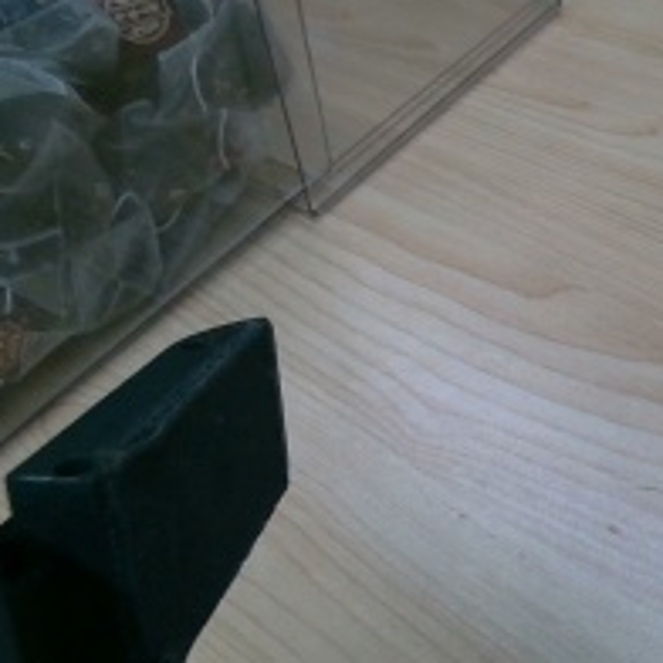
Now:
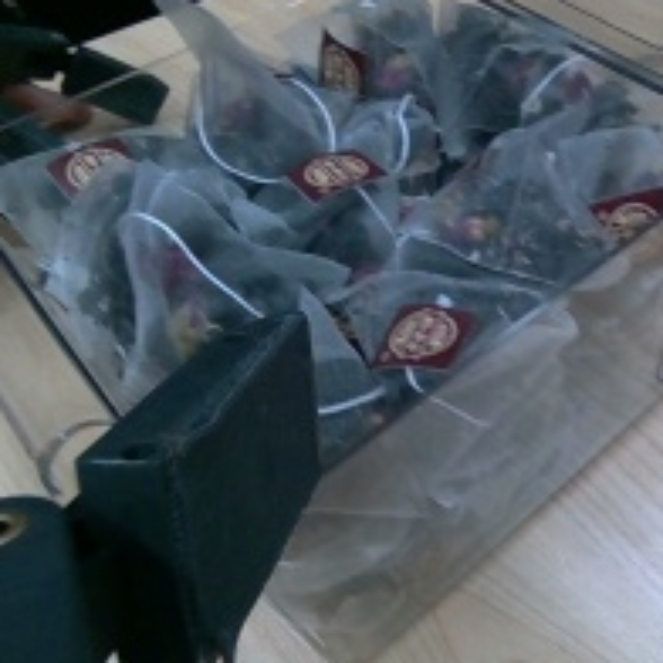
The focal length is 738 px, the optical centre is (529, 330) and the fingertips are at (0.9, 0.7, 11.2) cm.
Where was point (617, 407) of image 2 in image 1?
[227, 223]
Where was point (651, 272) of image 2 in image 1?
[163, 50]
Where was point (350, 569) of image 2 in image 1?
out of view
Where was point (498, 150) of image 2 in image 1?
out of view
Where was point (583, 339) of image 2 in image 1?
[115, 125]
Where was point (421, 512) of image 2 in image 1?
out of view
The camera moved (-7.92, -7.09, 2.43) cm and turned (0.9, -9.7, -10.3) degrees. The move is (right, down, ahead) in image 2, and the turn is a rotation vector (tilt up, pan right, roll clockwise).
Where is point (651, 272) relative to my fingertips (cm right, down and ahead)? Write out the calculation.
Same point in image 1: (163, 50)
Lens distortion: small
Without the rotation = (163, 50) rotated by (-0.9, 9.7, 10.3) degrees = (359, 33)
Parallax in x = 359 - 651 = -292 px
Pixels from centre = 359 - 529 = -170 px
Depth = (focal length * move right - pixels from centre * move ahead) / parallax = (738 * (-7.92) - (-170) * 2.43) / (-292) = (-5844.96 - (-413.1)) / (-292) = -5431.86 / (-292) = 18.6 cm
Right of the camera = (x - centre x) * depth / focal length = (651 - 529) * 18.6 / 738 = 3.1 cm
Down from the camera = (y - centre y) * depth / focal length = (272 - 330) * 18.6 / 738 = -1.5 cm
From the fingertips = (right, down, depth) - fingertips = (3.1, -1.5, 18.6) - (0.9, 0.7, 11.2) = (2.2, -2.2, 7.4) cm
Would the fingertips close on that exact spot? no
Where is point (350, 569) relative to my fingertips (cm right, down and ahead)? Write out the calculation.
Same point in image 1: out of view, so can't triangulate
Depth by eye: about 16.5 cm
Right of the camera = (x - centre x) * depth / focal length = (350 - 529) * 16.5 / 738 = -4.0 cm
Down from the camera = (y - centre y) * depth / focal length = (569 - 330) * 16.5 / 738 = 5.3 cm
From the fingertips = (right, down, depth) - fingertips = (-4.0, 5.3, 16.5) - (0.9, 0.7, 11.2) = (-4.9, 4.6, 5.3) cm
Would the fingertips close on that exact spot? no
